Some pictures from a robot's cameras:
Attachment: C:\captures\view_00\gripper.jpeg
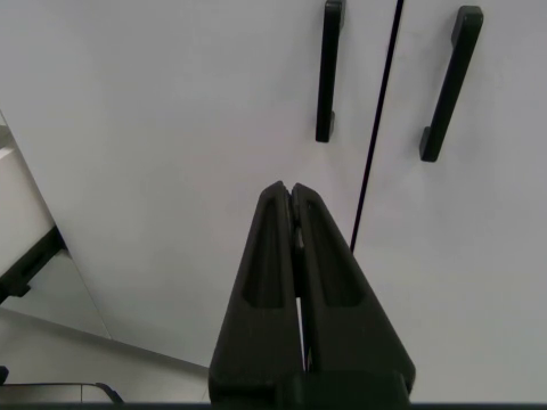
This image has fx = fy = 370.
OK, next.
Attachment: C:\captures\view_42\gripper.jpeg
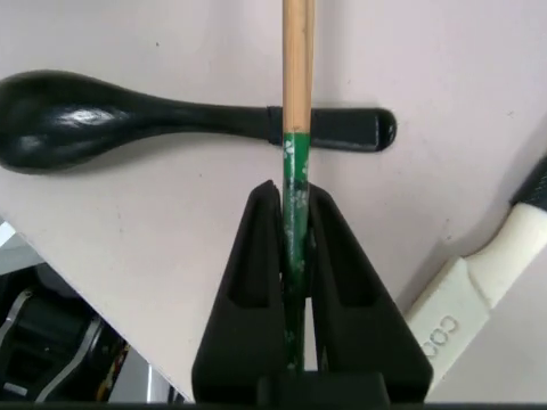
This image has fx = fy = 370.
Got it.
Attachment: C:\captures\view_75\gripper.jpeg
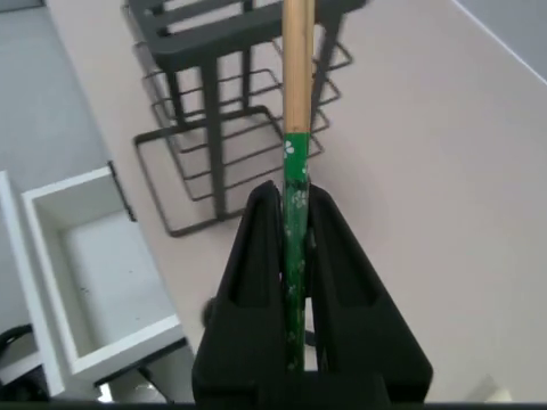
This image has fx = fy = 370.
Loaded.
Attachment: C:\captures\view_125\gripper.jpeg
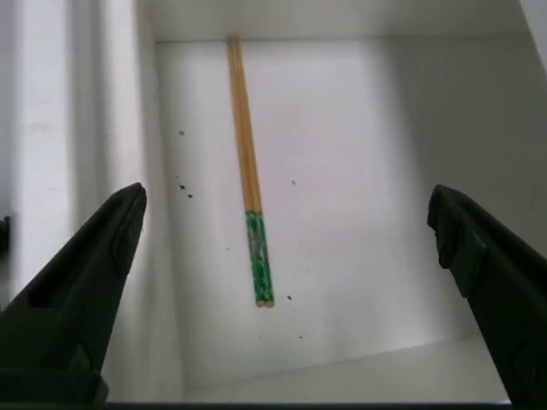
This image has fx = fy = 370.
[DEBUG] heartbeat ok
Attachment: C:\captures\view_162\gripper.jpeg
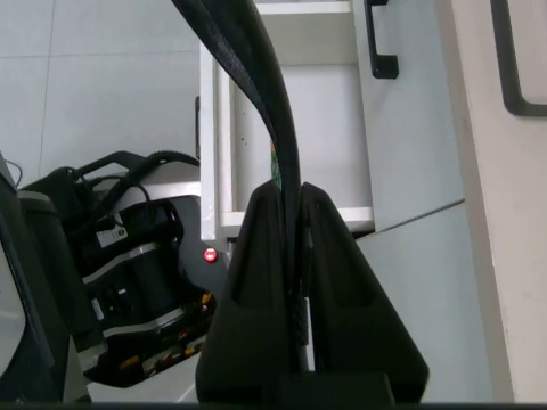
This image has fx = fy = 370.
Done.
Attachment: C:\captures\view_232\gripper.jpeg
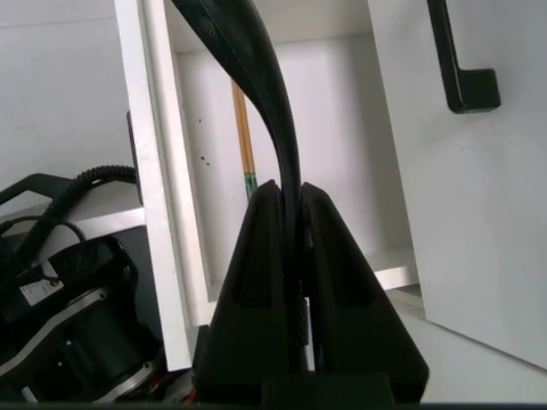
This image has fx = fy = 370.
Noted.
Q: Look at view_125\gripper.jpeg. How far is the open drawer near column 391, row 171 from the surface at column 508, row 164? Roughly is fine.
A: 10cm.
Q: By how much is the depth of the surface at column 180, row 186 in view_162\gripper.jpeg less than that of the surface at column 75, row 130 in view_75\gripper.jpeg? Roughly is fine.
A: 39cm.
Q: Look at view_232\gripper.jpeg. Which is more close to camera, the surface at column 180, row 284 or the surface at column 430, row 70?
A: The surface at column 430, row 70.
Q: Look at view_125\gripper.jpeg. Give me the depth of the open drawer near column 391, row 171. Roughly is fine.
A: 28cm.
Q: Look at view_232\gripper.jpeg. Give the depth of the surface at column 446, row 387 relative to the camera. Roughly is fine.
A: 27cm.
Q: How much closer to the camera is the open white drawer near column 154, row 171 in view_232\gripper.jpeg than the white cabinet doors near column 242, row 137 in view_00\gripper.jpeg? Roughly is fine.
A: 7cm.
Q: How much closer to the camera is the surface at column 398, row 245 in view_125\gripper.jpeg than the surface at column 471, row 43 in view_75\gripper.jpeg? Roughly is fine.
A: 23cm.
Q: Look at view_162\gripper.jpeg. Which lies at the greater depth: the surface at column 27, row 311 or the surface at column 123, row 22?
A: The surface at column 123, row 22.
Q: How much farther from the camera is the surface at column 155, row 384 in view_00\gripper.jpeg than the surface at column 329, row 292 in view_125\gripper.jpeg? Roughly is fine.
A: 41cm.
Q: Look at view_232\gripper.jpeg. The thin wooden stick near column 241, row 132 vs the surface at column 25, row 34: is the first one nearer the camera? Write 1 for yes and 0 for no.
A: 1
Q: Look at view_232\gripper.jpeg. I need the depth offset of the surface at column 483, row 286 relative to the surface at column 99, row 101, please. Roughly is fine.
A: -57cm.
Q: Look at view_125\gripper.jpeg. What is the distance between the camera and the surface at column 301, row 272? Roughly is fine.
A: 25cm.
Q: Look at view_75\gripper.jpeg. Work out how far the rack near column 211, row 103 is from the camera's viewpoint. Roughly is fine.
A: 20cm.
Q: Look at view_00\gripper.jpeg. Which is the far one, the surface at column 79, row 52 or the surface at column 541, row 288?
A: The surface at column 541, row 288.
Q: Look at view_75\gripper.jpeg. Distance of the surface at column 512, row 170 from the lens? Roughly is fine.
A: 41cm.
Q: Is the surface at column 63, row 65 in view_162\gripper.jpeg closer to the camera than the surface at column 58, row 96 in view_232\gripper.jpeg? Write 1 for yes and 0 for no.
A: 0
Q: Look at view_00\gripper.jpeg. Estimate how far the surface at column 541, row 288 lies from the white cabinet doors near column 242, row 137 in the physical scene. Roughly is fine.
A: 33cm.
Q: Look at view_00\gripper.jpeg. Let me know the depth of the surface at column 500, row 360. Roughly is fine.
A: 45cm.
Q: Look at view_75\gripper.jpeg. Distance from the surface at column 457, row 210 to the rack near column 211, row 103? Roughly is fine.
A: 29cm.
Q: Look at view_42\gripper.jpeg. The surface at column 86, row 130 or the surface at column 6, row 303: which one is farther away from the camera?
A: The surface at column 6, row 303.
